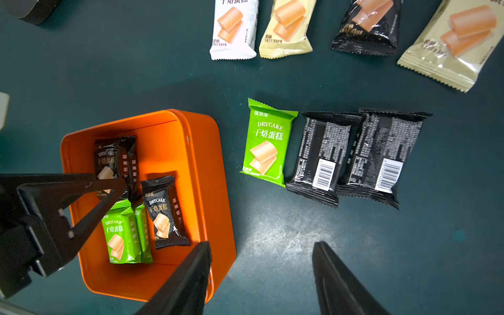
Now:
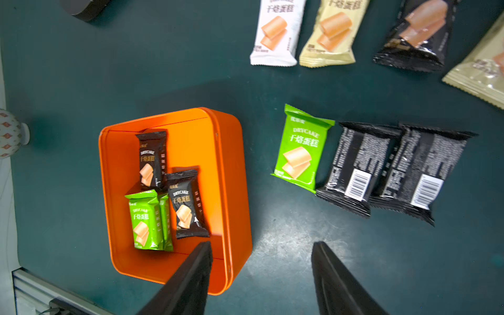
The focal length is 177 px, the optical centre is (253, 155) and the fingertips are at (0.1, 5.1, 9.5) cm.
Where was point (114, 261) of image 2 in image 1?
[86, 280]
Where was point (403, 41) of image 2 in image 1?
[356, 25]
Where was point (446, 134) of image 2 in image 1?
[404, 117]
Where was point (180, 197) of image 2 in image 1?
[157, 205]
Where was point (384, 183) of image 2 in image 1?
[349, 170]
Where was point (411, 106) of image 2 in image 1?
[370, 92]
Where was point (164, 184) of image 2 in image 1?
[137, 192]
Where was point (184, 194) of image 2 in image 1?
[160, 202]
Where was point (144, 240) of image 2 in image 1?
[120, 254]
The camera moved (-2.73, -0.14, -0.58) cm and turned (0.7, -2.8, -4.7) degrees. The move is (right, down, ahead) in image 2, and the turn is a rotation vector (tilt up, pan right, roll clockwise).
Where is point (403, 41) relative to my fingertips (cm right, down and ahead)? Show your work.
Same point in image 1: (356, 25)
Lens distortion: small
Corrected for the turn = (356, 25) rotated by (-0.7, 2.8, 4.7) degrees = (378, 34)
Shift in x = 378 - 403 = -25 px
Pixels from centre = 378 - 253 = 125 px
Depth = (focal length * move right - pixels from centre * move ahead) / shift = (177 * (-2.73) - 125 * (-0.58)) / (-25) = (-483.21 - (-72.5)) / (-25) = -410.71 / (-25) = 16.4 cm
Right of the camera: about 13.9 cm
Down from the camera: about -9.9 cm
Offset = (right, down, depth) - fingertips = (13.9, -9.9, 16.4) - (0.1, 5.1, 9.5) = (13.8, -15.0, 6.9) cm
Is that point where the fingertips would close? no
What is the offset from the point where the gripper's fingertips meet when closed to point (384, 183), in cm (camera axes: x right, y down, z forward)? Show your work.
Same point in image 1: (349, 170)
Lens distortion: small
Corrected for the turn = (349, 170) rotated by (-0.7, 2.8, 4.7) degrees = (359, 181)
Shift in x = 359 - 384 = -25 px
Pixels from centre = 359 - 253 = 106 px
Depth = (focal length * move right - pixels from centre * move ahead) / shift = (177 * (-2.73) - 106 * (-0.58)) / (-25) = (-483.21 - (-61.48)) / (-25) = -421.73 / (-25) = 16.9 cm
Right of the camera: about 12.5 cm
Down from the camera: about 2.5 cm
Offset = (right, down, depth) - fingertips = (12.5, 2.5, 16.9) - (0.1, 5.1, 9.5) = (12.4, -2.6, 7.4) cm
Is that point where the fingertips would close? no
